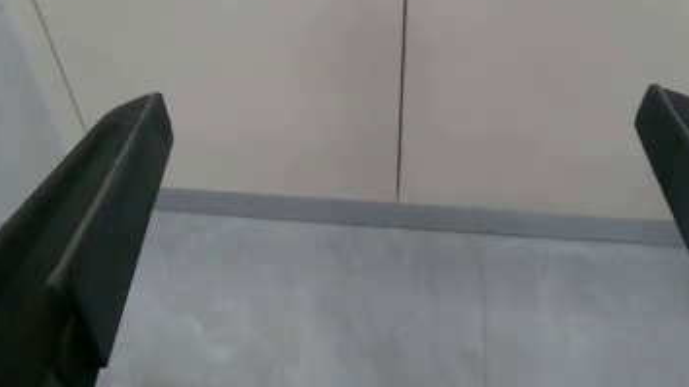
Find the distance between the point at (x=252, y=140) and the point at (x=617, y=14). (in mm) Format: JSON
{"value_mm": 450}
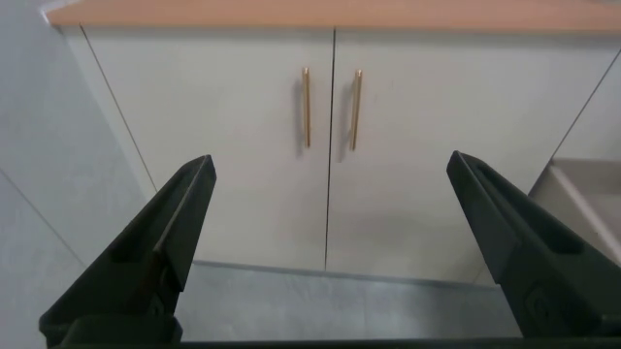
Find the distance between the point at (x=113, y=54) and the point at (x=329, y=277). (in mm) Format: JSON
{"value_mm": 839}
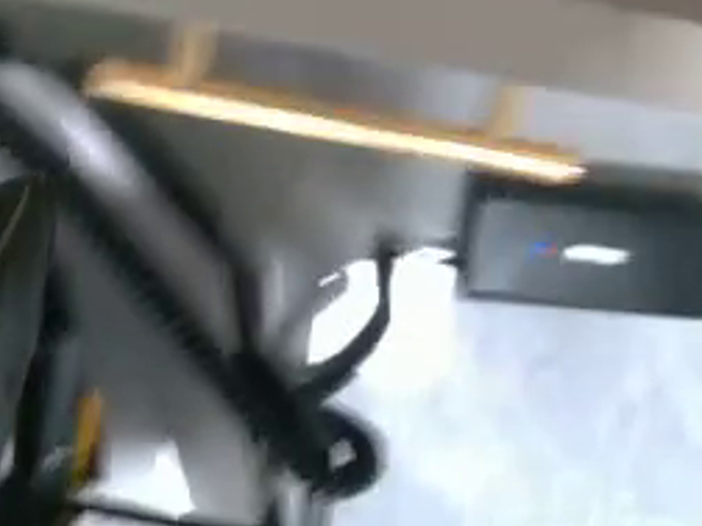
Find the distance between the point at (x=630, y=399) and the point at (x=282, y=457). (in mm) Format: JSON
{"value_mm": 381}
